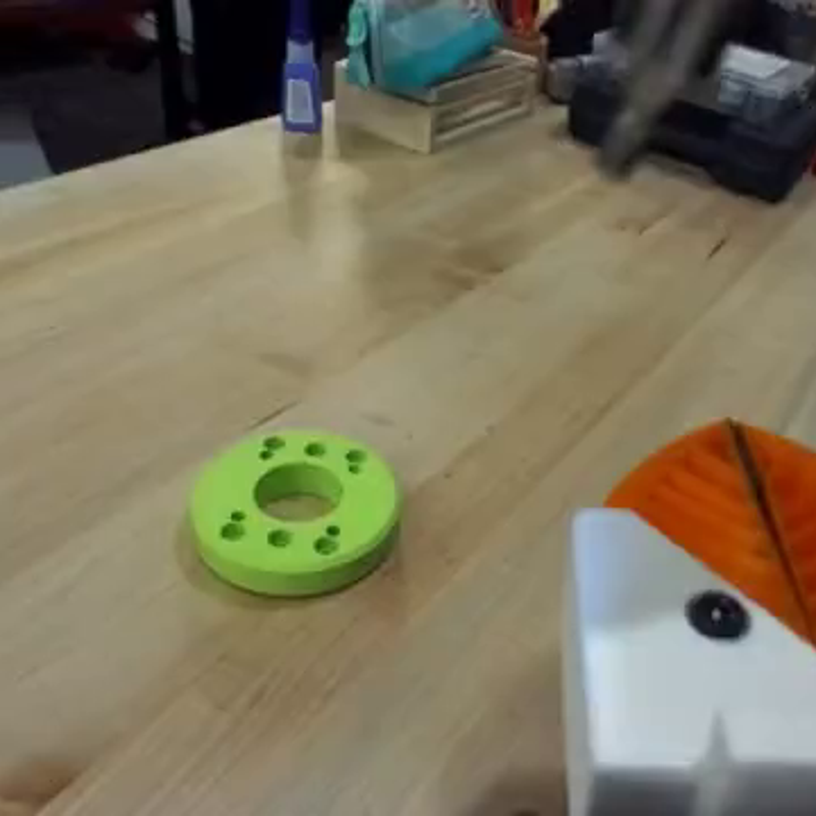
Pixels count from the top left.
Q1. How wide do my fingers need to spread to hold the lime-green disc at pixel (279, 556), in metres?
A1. 0.085m

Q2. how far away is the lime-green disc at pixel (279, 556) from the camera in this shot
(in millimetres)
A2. 333mm

